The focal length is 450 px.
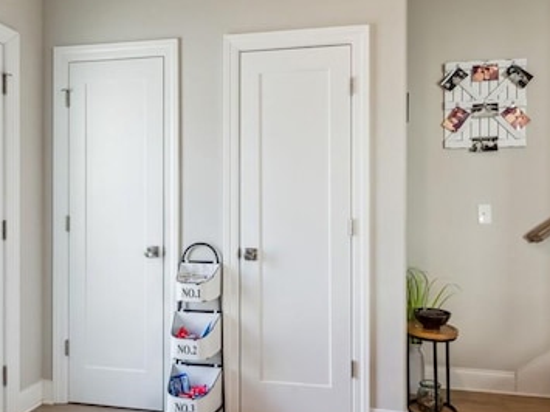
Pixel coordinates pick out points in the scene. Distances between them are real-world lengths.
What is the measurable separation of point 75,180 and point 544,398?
3295 millimetres

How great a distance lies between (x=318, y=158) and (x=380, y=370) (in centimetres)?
122

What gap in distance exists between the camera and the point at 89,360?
277 cm

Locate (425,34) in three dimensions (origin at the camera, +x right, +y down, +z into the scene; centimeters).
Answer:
(101, -115, 309)

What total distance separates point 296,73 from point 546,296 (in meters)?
2.16

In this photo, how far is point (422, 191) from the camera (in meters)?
3.09

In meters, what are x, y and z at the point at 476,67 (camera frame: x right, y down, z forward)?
(1.32, -0.91, 3.02)

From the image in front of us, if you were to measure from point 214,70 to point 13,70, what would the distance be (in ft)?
3.78

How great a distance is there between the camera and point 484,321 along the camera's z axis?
119 inches

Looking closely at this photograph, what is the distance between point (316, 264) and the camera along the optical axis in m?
2.53

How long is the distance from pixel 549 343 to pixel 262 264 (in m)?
1.98

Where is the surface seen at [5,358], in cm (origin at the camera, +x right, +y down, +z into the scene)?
(-154, 87, 253)

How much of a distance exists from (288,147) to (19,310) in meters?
1.84

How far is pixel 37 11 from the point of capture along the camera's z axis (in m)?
2.81

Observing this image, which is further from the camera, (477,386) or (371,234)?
(477,386)

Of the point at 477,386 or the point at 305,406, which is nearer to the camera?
the point at 305,406

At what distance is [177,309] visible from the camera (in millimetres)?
2632

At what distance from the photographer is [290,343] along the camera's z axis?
2.56 m

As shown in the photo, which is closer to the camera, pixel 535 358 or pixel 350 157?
pixel 350 157

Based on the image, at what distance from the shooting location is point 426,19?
122 inches

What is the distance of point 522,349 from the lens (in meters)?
2.99
